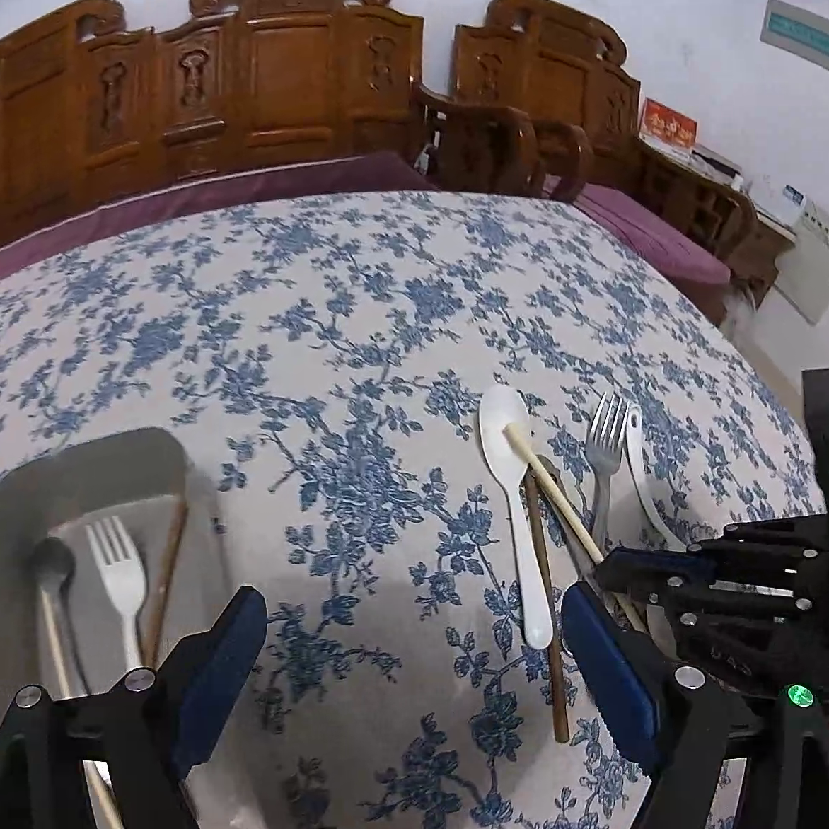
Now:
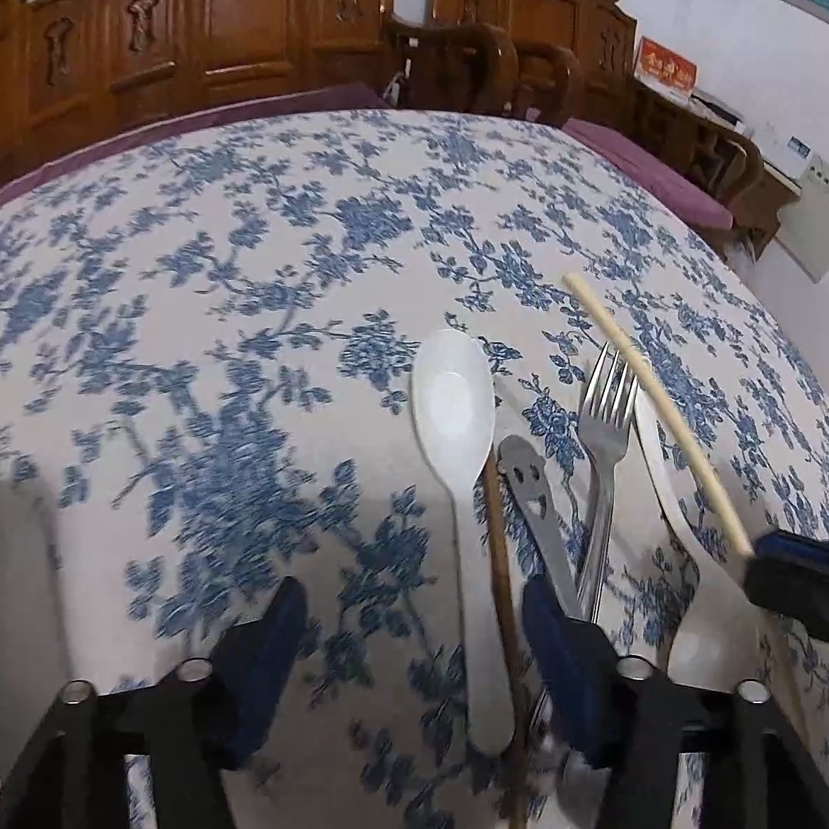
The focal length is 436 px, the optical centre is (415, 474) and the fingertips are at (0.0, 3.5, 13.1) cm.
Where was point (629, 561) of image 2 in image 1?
[621, 536]
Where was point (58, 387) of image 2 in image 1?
[203, 406]
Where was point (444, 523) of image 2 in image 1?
[502, 507]
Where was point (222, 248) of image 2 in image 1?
[323, 314]
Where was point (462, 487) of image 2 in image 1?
[512, 486]
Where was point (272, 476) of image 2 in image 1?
[388, 475]
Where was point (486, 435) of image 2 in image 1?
[526, 456]
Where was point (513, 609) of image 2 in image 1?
[547, 560]
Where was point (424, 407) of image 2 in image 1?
[486, 437]
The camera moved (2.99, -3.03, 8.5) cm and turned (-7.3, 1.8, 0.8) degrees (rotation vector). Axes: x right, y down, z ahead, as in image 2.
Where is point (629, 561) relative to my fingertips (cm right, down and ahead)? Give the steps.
Same point in image 1: (621, 536)
Lens distortion: significant, but it mostly cancels in the depth
With the camera's turn undone = (621, 536) rotated by (7.3, -1.8, -0.8) degrees = (603, 477)
Shift in y = 477 - 561 = -84 px
Pixels from centre = 477 - 474 = 3 px
Depth = (focal length * move down - pixels from centre * move ahead) / shift = (436 * (-3.03) - 3 * 8.5) / (-84) = (-1321.08 - 25.5) / (-84) = -1346.58 / (-84) = 16.0 cm
Right of the camera: about 8.7 cm
Down from the camera: about 3.6 cm
From the fingertips = (right, down, depth) - fingertips = (8.7, 3.6, 16.0) - (0.0, 3.5, 13.1) = (8.7, 0.1, 2.9) cm
If I closed now, would that point be between the fingertips? no
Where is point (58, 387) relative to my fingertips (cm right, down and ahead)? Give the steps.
Same point in image 1: (203, 406)
Lens distortion: too large to triangulate
Depth: about 15.5 cm
Right of the camera: about -17.3 cm
Down from the camera: about -4.2 cm
From the fingertips = (right, down, depth) - fingertips = (-17.3, -4.2, 15.5) - (0.0, 3.5, 13.1) = (-17.3, -7.7, 2.4) cm
If I closed now, would that point be between the fingertips? no
